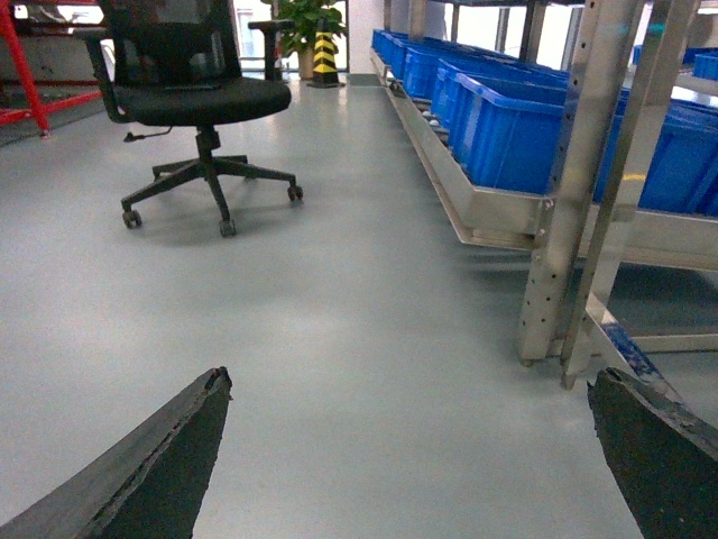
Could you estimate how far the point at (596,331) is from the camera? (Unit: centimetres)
75.3
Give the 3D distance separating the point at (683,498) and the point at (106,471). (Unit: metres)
0.093
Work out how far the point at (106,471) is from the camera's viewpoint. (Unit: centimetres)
7.1
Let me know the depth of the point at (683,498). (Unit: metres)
0.072
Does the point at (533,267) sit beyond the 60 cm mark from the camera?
Yes
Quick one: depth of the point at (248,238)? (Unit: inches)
58.4
